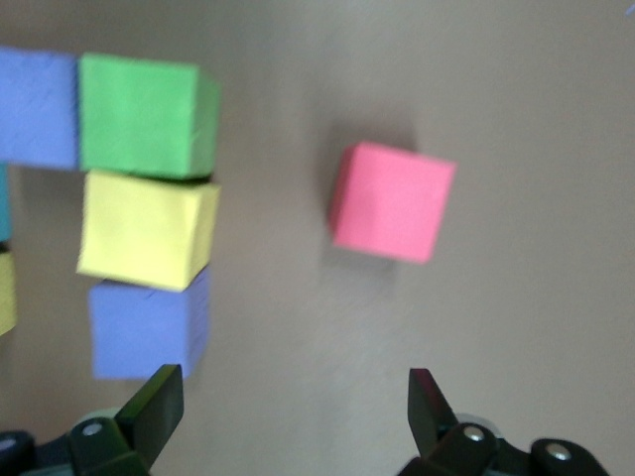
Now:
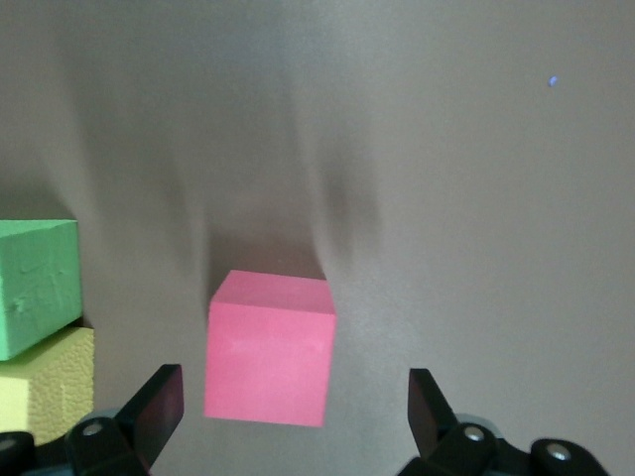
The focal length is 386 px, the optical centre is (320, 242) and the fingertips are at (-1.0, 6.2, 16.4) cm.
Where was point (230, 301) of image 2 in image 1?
[369, 150]
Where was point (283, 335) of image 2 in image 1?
[407, 182]
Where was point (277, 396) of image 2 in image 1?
[395, 232]
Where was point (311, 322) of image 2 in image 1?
[429, 173]
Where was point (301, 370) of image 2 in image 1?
[417, 212]
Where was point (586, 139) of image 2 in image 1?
out of view
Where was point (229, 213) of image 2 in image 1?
[351, 94]
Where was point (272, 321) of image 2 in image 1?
[400, 169]
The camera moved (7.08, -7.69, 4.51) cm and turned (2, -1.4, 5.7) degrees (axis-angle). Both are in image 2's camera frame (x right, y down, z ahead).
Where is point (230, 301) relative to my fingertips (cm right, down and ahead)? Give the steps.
Same point in image 1: (369, 150)
Lens distortion: small
With the camera's turn undone = (369, 150) rotated by (-2, 1.4, -5.7) degrees = (369, 159)
Parallax in y = 159 − 301 = -142 px
Pixels from centre = 159 − 242 = -83 px
Depth = (focal length × move down − pixels from centre × move ahead) / parallax = (386 × (-7.69) − (-83) × 4.51) / (-142) = (-2968.34 − (-374.33)) / (-142) = -2594.01 / (-142) = 18.3 cm
Right of the camera = (x − centre x) × depth / focal length = (230 − 320) × 18.3 / 386 = -4.3 cm
Down from the camera = (y − centre y) × depth / focal length = (301 − 242) × 18.3 / 386 = 2.8 cm
From the fingertips = (right, down, depth) − fingertips = (-4.3, 2.8, 18.3) − (-1.0, 6.2, 16.4) = (-3.3, -3.4, 1.9) cm
Would the fingertips close on that exact spot? no
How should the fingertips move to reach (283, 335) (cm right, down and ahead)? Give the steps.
Same point in image 1: (407, 182)
Lens distortion: small
With the camera's turn undone = (407, 182) rotated by (-2, 1.4, -5.7) degrees = (411, 187)
Parallax in y = 187 − 335 = -148 px
Pixels from centre = 187 − 242 = -55 px
Depth = (focal length × move down − pixels from centre × move ahead) / parallax = (386 × (-7.69) − (-55) × 4.51) / (-148) = (-2968.34 − (-248.05)) / (-148) = -2720.29 / (-148) = 18.4 cm
Right of the camera = (x − centre x) × depth / focal length = (283 − 320) × 18.4 / 386 = -1.8 cm
Down from the camera = (y − centre y) × depth / focal length = (335 − 242) × 18.4 / 386 = 4.4 cm
From the fingertips = (right, down, depth) − fingertips = (-1.8, 4.4, 18.4) − (-1.0, 6.2, 16.4) = (-0.8, -1.8, 2.0) cm
Would the fingertips close on that exact spot? no
